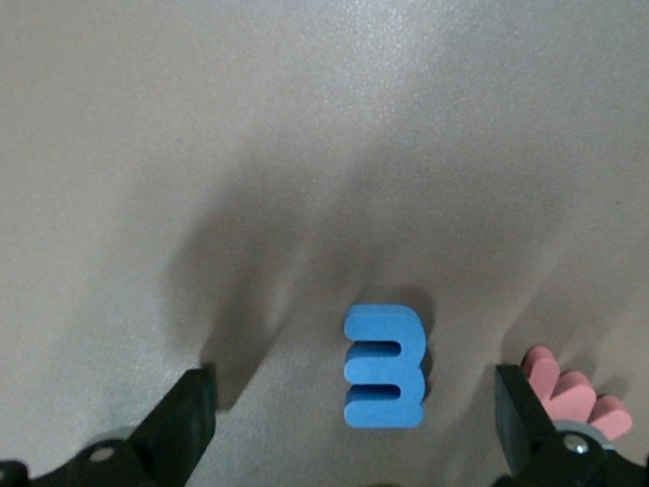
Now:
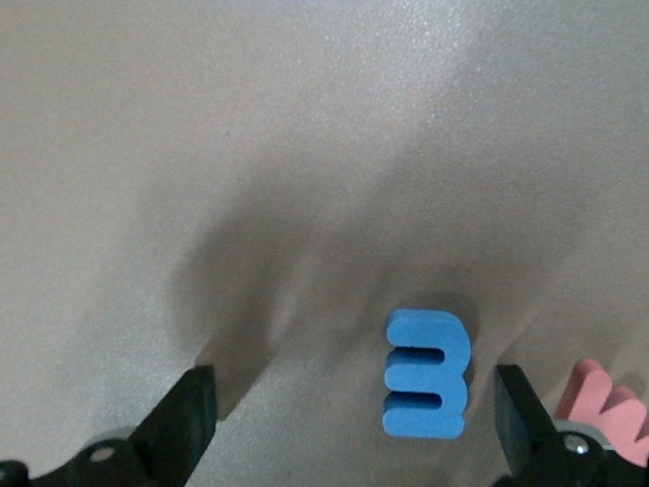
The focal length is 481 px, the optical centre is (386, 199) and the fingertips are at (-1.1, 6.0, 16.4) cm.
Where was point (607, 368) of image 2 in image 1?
[557, 355]
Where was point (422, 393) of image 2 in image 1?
[382, 385]
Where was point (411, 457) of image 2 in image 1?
[375, 448]
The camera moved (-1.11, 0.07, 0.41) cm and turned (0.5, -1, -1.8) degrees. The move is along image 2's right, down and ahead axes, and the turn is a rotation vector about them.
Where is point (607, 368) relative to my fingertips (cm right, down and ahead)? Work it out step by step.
In image 1: (557, 355)
Lens distortion: small
Without the rotation = (557, 355) rotated by (-0.5, 1, 1.8) degrees = (562, 366)
Shift in x = 562 - 607 = -45 px
Pixels from centre = 562 - 386 = 176 px
Depth = (focal length * move right - pixels from centre * move ahead) / shift = (481 * (-1.11) - 176 * 0.41) / (-45) = (-533.91 - 72.16) / (-45) = -606.07 / (-45) = 13.5 cm
Right of the camera = (x - centre x) * depth / focal length = (607 - 386) * 13.5 / 481 = 6.2 cm
Down from the camera = (y - centre y) * depth / focal length = (368 - 199) * 13.5 / 481 = 4.7 cm
From the fingertips = (right, down, depth) - fingertips = (6.2, 4.7, 13.5) - (-1.1, 6.0, 16.4) = (7.3, -1.3, -2.9) cm
Between the fingers? no
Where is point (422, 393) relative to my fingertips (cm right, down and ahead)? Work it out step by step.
In image 1: (382, 385)
Lens distortion: small
Without the rotation = (382, 385) rotated by (-0.5, 1, 1.8) degrees = (384, 390)
Shift in x = 384 - 422 = -38 px
Pixels from centre = 384 - 386 = -2 px
Depth = (focal length * move right - pixels from centre * move ahead) / shift = (481 * (-1.11) - (-2) * 0.41) / (-38) = (-533.91 - (-0.82)) / (-38) = -533.09 / (-38) = 14.0 cm
Right of the camera = (x - centre x) * depth / focal length = (422 - 386) * 14.0 / 481 = 1.0 cm
Down from the camera = (y - centre y) * depth / focal length = (393 - 199) * 14.0 / 481 = 5.6 cm
From the fingertips = (right, down, depth) - fingertips = (1.0, 5.6, 14.0) - (-1.1, 6.0, 16.4) = (2.1, -0.4, -2.4) cm
Between the fingers? maybe
